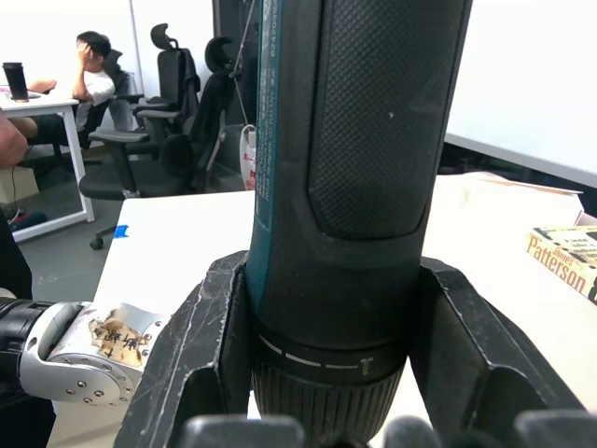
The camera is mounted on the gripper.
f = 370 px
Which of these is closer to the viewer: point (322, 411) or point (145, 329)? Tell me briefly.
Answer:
Of point (322, 411) and point (145, 329), the camera is closer to point (322, 411).
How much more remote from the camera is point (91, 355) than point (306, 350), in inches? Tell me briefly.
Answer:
From the camera, point (91, 355) is more distant than point (306, 350) by 5.4 inches.
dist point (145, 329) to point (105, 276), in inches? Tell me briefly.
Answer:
The vector from point (145, 329) to point (105, 276) has a length of 9.1 inches.
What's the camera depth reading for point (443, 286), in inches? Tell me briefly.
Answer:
Relative to the camera, point (443, 286) sits at a depth of 2.8 inches.
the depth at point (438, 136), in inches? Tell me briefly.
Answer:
Relative to the camera, point (438, 136) sits at a depth of 2.5 inches.
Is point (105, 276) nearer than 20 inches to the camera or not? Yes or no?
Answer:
yes
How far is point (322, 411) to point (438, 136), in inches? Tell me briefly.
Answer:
Measured point to point, point (322, 411) and point (438, 136) are 2.3 inches apart.
